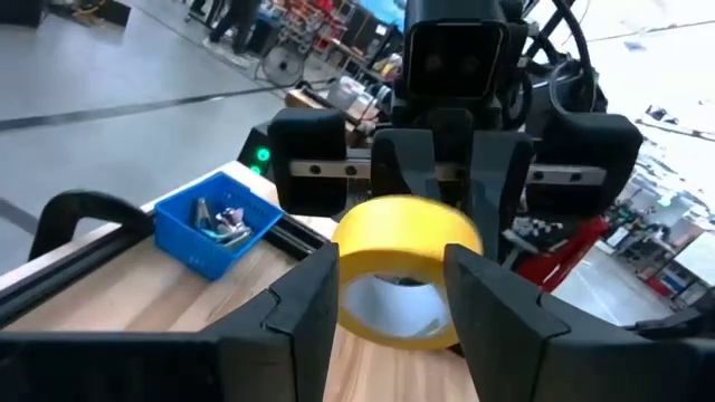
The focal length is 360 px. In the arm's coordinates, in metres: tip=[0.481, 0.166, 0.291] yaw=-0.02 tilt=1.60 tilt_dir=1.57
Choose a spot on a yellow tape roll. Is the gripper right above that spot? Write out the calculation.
Yellow tape roll: pixel (393, 235)
Spot straight below the gripper: (392, 268)
Gap right in the picture ≈ -0.004 m
Gap up in the picture ≈ 0.004 m
Picture right, in the arm's axes = (cos(yaw), sin(yaw)) = (cos(-0.02), sin(-0.02)) = (1.000, -0.020)
Picture up, in the arm's axes = (-sin(yaw), cos(yaw)) = (0.020, 1.000)
Move = gap right × picture right + gap up × picture up = -0.004 × (1.000, -0.020) + 0.004 × (0.020, 1.000) = (-0.004, 0.004) m
Goal = tip + move = (0.481, 0.166) + (-0.004, 0.004) = (0.477, 0.170) m
Distance to move = √((-0.004)² + 0.004²) = 0.006 m
Lined up (within 0.02 m)? 0.006 < 0.02, so yes
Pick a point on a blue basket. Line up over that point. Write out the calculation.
Blue basket: pixel (207, 257)
Spot straight below the gripper: (392, 268)
Gap right in the picture ≈ -0.101 m
Gap up in the picture ≈ 0.288 m
Picture right, in the arm's axes = (cos(yaw), sin(yaw)) = (cos(-0.02), sin(-0.02)) = (1.000, -0.020)
Picture up, in the arm's axes = (-sin(yaw), cos(yaw)) = (0.020, 1.000)
Move = gap right × picture right + gap up × picture up = -0.101 × (1.000, -0.020) + 0.288 × (0.020, 1.000) = (-0.095, 0.290) m
Goal = tip + move = (0.481, 0.166) + (-0.095, 0.290) = (0.386, 0.456) m
Distance to move = √((-0.095)² + 0.290²) = 0.305 m
Lined up before moving (within 0.02 m)? 0.305 ≥ 0.02, so no
